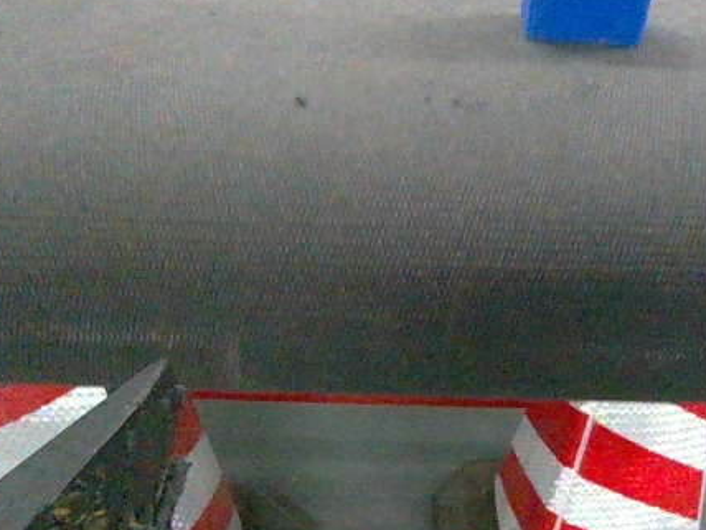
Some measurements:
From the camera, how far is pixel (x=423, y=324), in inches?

6.8 in

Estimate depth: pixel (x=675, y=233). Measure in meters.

0.162 m

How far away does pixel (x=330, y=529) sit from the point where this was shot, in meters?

0.952 m

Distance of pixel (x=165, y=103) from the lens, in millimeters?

203 mm

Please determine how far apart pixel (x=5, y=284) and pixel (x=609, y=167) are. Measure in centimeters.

15.8 cm

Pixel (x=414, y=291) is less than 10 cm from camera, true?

No

